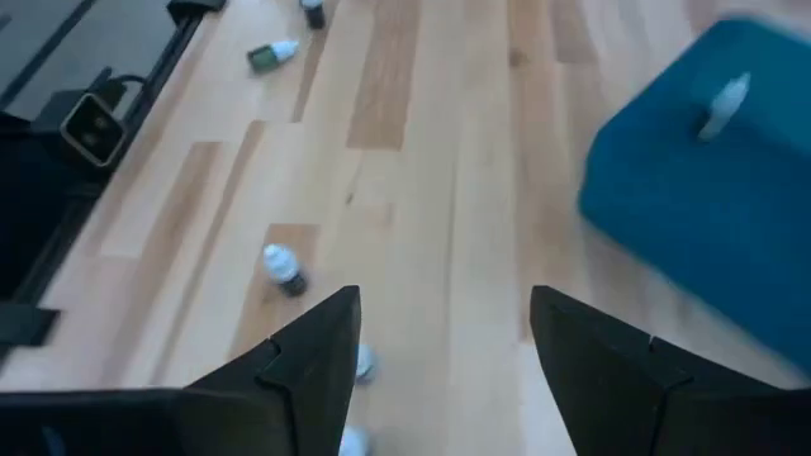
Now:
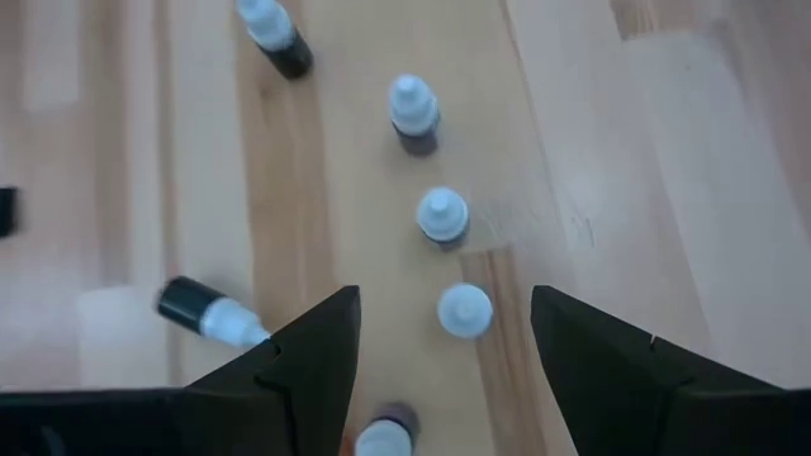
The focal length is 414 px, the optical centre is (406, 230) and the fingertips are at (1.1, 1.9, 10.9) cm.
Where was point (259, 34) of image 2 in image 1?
[272, 273]
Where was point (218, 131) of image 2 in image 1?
[222, 315]
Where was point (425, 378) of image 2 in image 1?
out of view
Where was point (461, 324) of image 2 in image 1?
out of view
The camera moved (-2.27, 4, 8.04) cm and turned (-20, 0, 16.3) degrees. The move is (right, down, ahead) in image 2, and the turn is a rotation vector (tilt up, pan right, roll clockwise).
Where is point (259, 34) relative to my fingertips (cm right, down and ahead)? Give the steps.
Same point in image 1: (272, 273)
Lens distortion: small
Without the rotation = (272, 273) rotated by (20, 0, -16.3) degrees = (268, 165)
Parallax in y = 165 − 34 = 131 px
Pixels from centre = 165 − 230 = -65 px
Depth = (focal length × move down − pixels from centre × move ahead) / parallax = (414 × 4 − (-65) × 8.04) / 131 = (1656 − (-522.6)) / 131 = 2178.6 / 131 = 16.6 cm
Right of the camera = (x − centre x) × depth / focal length = (259 − 406) × 16.6 / 414 = -5.9 cm
Down from the camera = (y − centre y) × depth / focal length = (34 − 230) × 16.6 / 414 = -7.9 cm
From the fingertips = (right, down, depth) − fingertips = (-5.9, -7.9, 16.6) − (1.1, 1.9, 10.9) = (-7.0, -9.8, 5.7) cm
Between the fingers? no
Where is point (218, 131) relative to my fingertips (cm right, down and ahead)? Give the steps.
Same point in image 1: (222, 315)
Lens distortion: small
Without the rotation = (222, 315) rotated by (20, 0, -16.3) degrees = (238, 218)
Parallax in y = 218 − 131 = 87 px
Pixels from centre = 218 − 230 = -12 px
Depth = (focal length × move down − pixels from centre × move ahead) / parallax = (414 × 4 − (-12) × 8.04) / 87 = (1656 − (-96.48)) / 87 = 1752.48 / 87 = 20.1 cm
Right of the camera = (x − centre x) × depth / focal length = (218 − 406) × 20.1 / 414 = -9.1 cm
Down from the camera = (y − centre y) × depth / focal length = (131 − 230) × 20.1 / 414 = -4.8 cm
From the fingertips = (right, down, depth) − fingertips = (-9.1, -4.8, 20.1) − (1.1, 1.9, 10.9) = (-10.2, -6.7, 9.2) cm
Between the fingers? no
